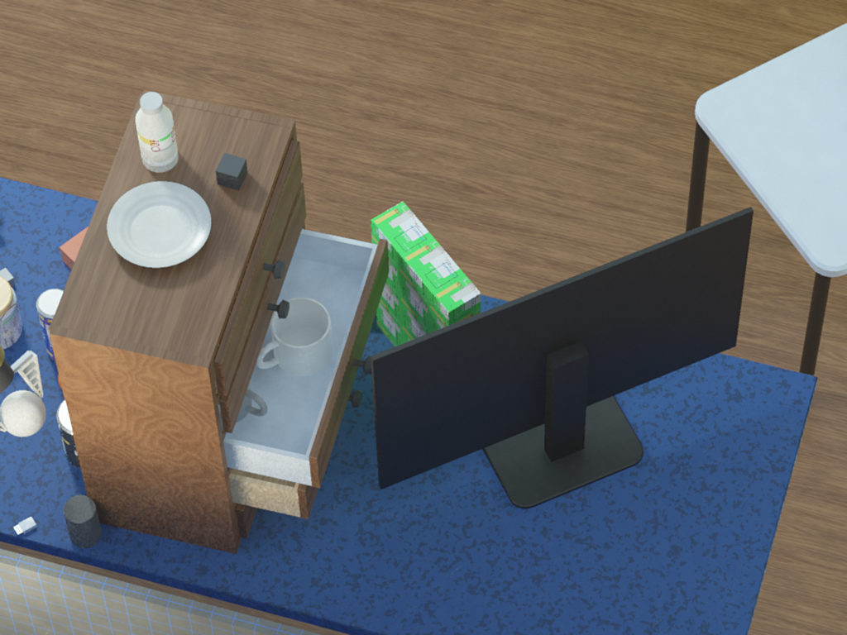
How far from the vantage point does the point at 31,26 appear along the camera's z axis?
603.3cm

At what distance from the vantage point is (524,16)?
602.2 centimetres

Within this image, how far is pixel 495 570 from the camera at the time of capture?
4.413 meters

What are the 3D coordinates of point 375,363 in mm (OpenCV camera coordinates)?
(-65, 63, 4100)

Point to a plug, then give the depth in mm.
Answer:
[25, 526], 4459 mm

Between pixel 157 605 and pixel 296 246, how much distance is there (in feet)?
2.056

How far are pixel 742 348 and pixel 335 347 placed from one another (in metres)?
1.425

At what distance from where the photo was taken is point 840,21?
6.001 meters

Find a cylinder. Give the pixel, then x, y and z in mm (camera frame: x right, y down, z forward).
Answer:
[82,522], at (-499, 300, 4380)

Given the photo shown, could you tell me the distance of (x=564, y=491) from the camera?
14.674ft

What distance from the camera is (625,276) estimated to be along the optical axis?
13.795ft

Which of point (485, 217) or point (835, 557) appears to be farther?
point (485, 217)

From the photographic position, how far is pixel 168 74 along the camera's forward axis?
5963 millimetres

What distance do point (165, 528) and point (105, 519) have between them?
0.097 m

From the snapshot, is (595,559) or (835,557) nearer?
(595,559)

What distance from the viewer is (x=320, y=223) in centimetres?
576.2

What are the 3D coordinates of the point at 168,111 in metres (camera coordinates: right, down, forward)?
(-0.349, -0.282, 4.095)

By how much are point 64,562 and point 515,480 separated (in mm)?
1204

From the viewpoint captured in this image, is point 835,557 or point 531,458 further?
point 835,557
